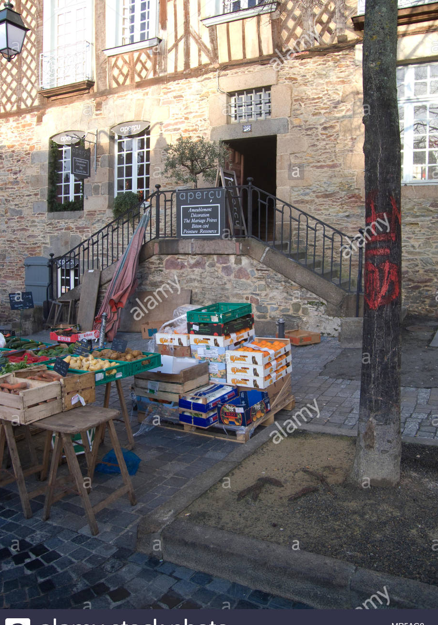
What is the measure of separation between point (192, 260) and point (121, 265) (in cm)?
146

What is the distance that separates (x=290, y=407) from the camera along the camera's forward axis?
5448 mm

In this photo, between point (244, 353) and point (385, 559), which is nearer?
point (385, 559)

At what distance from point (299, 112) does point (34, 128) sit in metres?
7.58

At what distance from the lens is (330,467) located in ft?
12.3

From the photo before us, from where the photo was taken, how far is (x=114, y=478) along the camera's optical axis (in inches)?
160

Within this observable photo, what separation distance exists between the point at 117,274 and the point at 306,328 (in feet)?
12.6

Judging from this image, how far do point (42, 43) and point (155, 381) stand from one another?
1240 centimetres

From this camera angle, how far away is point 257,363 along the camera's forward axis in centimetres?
491

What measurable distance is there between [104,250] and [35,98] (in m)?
4.76

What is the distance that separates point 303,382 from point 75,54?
11105 millimetres

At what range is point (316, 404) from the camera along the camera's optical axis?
18.4ft

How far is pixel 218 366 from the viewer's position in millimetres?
5138

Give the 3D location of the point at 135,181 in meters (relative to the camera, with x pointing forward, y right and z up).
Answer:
(12.76, -2.06, 3.22)

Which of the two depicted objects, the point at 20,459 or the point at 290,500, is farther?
the point at 20,459

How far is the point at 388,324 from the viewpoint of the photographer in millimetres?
3275

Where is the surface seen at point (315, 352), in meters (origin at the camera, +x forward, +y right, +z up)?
(7.99, 1.49, -0.61)

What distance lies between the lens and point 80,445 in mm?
4245

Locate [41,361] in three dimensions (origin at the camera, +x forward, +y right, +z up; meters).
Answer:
(4.54, -1.56, -0.43)

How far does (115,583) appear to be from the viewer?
276 centimetres

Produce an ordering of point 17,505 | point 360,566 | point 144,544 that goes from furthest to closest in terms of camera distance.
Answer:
1. point 17,505
2. point 144,544
3. point 360,566

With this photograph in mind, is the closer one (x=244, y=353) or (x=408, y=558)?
(x=408, y=558)

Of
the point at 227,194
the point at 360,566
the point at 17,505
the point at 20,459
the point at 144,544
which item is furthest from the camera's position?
the point at 227,194
